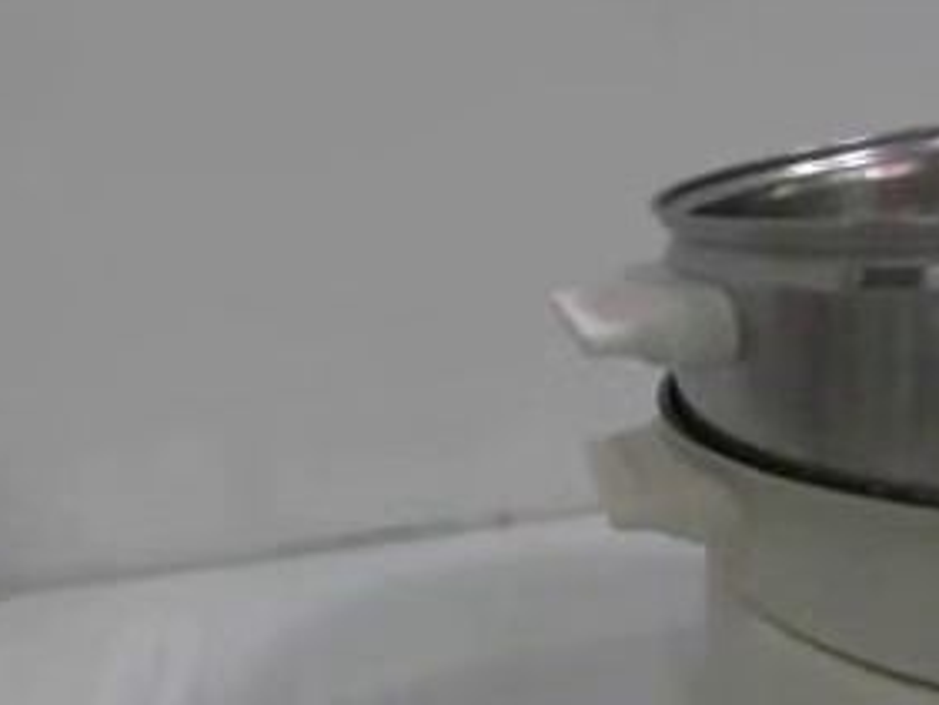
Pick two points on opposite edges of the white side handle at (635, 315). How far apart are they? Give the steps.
Real size ≈ 5.6 cm
Edge pixels: (559, 315), (736, 315)
Size in pixels = 736 − 559 = 177 px
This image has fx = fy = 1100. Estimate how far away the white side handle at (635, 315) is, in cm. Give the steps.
Depth = focal length × real size / size in pixels = 1100 × 5.6 / 177 = 34.8 cm
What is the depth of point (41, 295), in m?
0.684
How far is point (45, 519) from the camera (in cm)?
73.2
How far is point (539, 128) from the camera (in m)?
0.638
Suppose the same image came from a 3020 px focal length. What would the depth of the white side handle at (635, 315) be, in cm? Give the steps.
Depth = focal length × real size / size in pixels = 3020 × 5.6 / 177 = 95.5 cm
